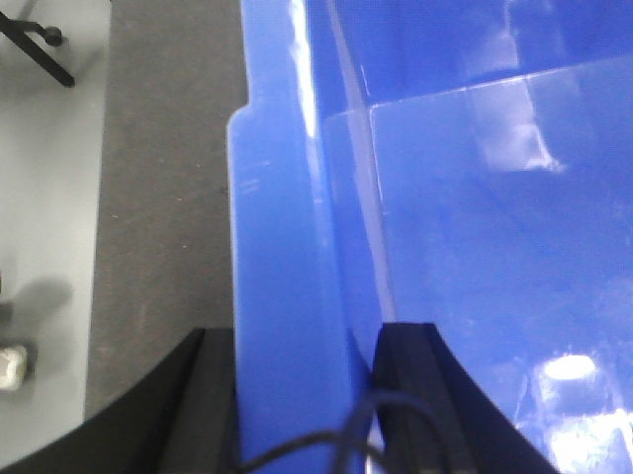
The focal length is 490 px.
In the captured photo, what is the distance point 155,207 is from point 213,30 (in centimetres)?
18.4

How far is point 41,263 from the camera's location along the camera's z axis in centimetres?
123.8

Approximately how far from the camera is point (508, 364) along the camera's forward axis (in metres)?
0.25

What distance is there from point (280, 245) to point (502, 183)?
0.707 feet

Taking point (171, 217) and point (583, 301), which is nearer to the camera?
point (583, 301)

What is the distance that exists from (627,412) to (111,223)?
39.3 cm

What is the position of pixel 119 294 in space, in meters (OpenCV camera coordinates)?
(-0.155, 0.067, 0.410)

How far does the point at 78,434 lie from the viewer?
0.07 m

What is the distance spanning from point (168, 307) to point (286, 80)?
0.32 metres

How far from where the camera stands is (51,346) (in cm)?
116.6

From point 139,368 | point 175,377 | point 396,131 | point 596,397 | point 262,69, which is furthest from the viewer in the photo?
point 139,368

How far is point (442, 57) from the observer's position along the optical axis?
0.27 metres

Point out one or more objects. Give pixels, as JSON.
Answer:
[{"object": "black rod", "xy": [40, 54]}]

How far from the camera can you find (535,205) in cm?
27.4

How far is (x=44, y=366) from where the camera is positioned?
1.15 m

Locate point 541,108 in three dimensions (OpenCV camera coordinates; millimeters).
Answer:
(139, -63, 290)

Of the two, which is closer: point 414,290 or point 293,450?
point 293,450

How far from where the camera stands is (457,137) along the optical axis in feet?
0.96
